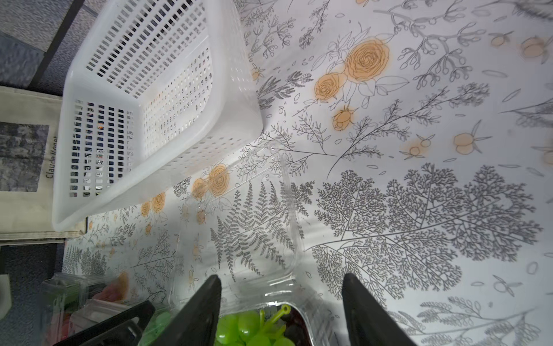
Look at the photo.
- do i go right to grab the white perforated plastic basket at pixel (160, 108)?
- No
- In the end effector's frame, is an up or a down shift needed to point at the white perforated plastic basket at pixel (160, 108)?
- Up
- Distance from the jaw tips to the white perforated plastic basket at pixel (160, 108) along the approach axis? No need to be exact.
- 31 cm
